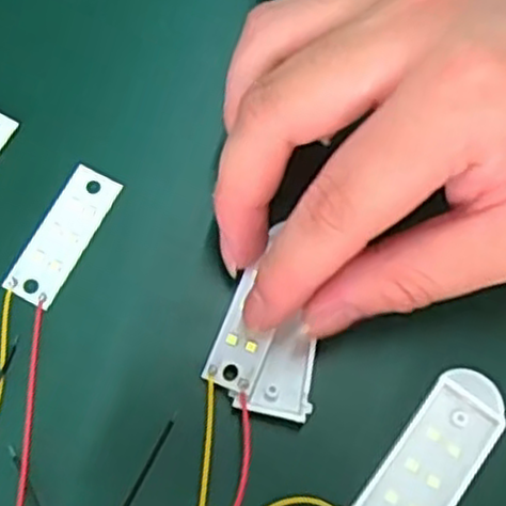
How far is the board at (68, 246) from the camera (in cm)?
23.6
